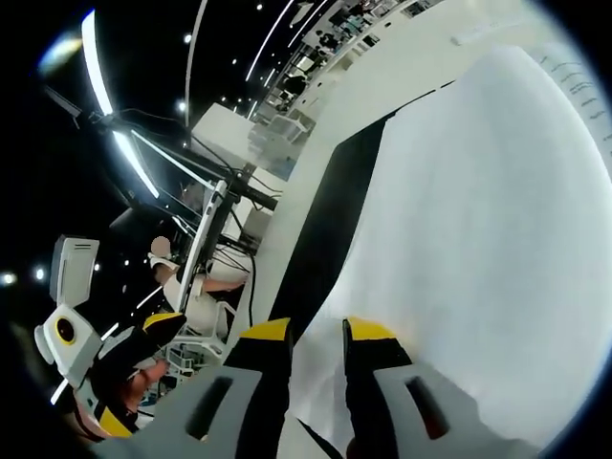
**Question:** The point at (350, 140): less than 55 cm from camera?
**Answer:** Yes

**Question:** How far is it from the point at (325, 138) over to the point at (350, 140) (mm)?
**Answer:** 130 mm

